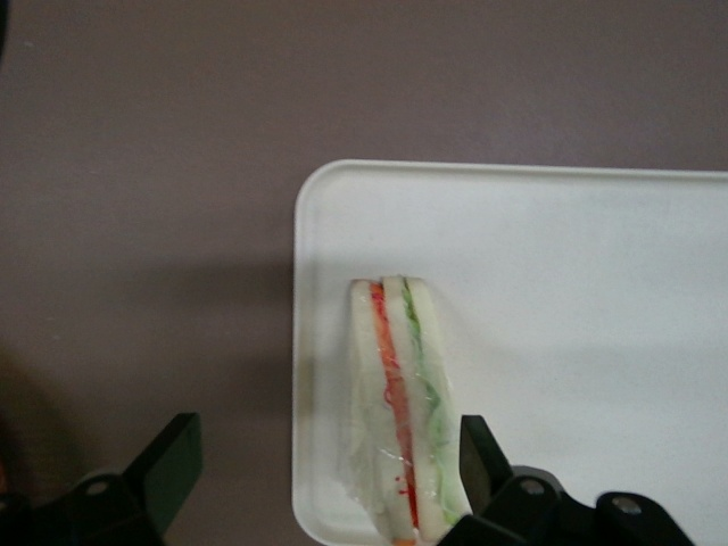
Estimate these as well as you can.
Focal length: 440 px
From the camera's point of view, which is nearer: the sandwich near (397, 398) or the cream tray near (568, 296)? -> the sandwich
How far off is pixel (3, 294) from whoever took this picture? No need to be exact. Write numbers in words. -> thirty-one centimetres
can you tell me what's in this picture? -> a sandwich in clear wrapping sits on a whitish tray on a brownish surface, with black gripper fingers at the bottom of the view.
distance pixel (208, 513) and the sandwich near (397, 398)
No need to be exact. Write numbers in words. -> twenty centimetres
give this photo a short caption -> a wrapped sandwich on a pale tray, seen from above a robot gripper.
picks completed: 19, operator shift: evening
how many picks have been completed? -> 19 picks have been completed.
